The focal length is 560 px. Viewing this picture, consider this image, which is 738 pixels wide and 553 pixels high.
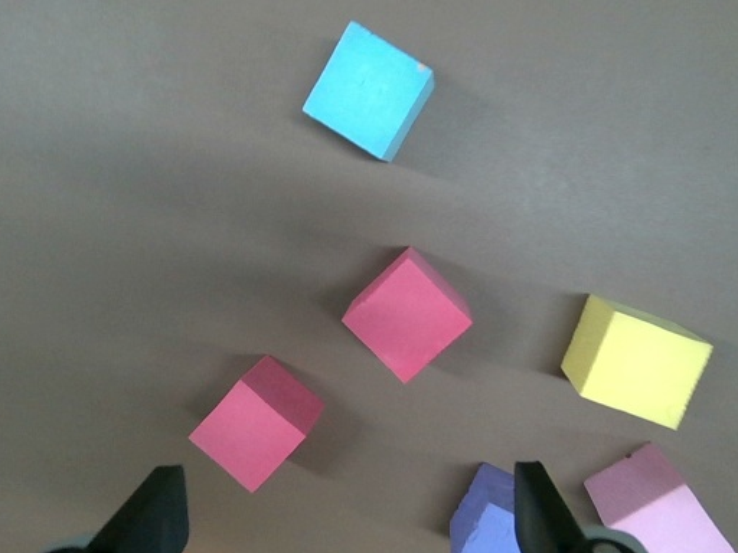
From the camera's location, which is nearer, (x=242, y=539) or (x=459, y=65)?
(x=459, y=65)

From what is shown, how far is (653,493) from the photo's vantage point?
0.356 m

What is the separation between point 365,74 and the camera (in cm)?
33.3

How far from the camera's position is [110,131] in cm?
41.9

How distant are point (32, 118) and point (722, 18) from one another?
495mm

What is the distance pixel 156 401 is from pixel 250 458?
0.377 ft

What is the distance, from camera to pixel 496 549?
370 mm

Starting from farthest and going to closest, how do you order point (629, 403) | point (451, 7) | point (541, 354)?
point (541, 354) > point (451, 7) > point (629, 403)

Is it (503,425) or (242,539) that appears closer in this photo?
(503,425)

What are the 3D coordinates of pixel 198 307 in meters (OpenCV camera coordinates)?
(-0.131, 0.024, 0.433)

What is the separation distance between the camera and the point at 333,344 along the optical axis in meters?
0.424

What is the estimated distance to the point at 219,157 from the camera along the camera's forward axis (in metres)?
0.411

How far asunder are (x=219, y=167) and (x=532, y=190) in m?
0.227

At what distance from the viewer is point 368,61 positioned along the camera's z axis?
332 mm

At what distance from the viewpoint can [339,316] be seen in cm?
42.0

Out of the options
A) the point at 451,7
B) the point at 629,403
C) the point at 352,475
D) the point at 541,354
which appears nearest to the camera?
the point at 629,403

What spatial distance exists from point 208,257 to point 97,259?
0.090 metres

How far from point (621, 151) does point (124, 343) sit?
0.397 metres

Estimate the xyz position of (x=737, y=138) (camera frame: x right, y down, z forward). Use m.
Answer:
(0.249, -0.093, 0.364)

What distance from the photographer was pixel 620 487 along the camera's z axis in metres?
0.382

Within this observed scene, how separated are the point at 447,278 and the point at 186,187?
205 mm

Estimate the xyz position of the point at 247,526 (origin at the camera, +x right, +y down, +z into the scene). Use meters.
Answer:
(-0.099, 0.203, 0.458)

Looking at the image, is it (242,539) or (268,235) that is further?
(242,539)
